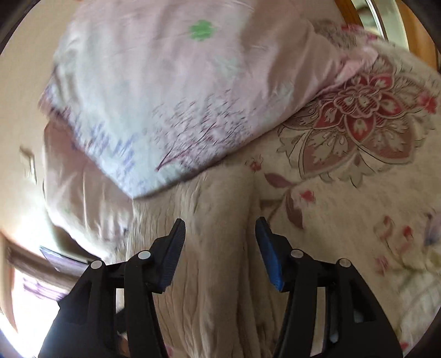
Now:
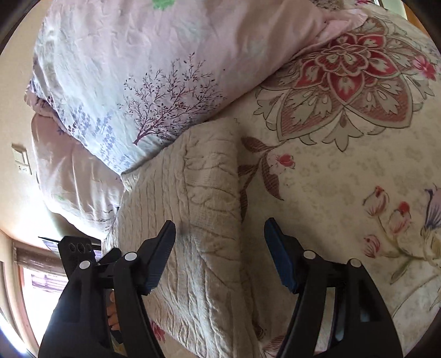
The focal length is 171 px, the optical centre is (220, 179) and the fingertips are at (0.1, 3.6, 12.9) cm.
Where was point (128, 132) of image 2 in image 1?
[150, 158]
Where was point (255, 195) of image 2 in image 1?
[279, 225]
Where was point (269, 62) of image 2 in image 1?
[294, 104]
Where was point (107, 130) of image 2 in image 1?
[127, 153]
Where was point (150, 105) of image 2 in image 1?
[178, 134]
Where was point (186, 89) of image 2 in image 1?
[217, 123]
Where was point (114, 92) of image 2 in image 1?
[141, 116]
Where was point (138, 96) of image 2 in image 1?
[167, 124]
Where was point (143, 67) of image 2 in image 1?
[175, 96]
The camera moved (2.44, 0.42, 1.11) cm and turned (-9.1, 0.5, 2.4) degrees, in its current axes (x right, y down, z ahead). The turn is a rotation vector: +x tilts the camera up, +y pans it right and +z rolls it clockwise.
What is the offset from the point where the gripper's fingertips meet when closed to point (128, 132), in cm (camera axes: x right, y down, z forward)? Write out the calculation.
Same point in image 1: (150, 158)
Lens distortion: too large to triangulate
Depth: about 19.1 cm
Right of the camera: about -11.9 cm
Down from the camera: about -6.0 cm
From the fingertips = (right, down, depth) - fingertips = (-11.9, -6.0, 19.1) - (0.1, 3.6, 12.9) = (-12.0, -9.6, 6.2) cm
Between the fingers? no
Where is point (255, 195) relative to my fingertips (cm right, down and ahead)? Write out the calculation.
Same point in image 1: (279, 225)
Lens distortion: too large to triangulate
Depth: about 13.6 cm
Right of the camera = (x - centre x) * depth / focal length = (255 - 220) * 13.6 / 171 = 2.8 cm
Down from the camera = (y - centre y) * depth / focal length = (195 - 179) * 13.6 / 171 = 1.3 cm
From the fingertips = (right, down, depth) - fingertips = (2.8, 1.3, 13.6) - (0.1, 3.6, 12.9) = (2.7, -2.3, 0.7) cm
Between the fingers? no
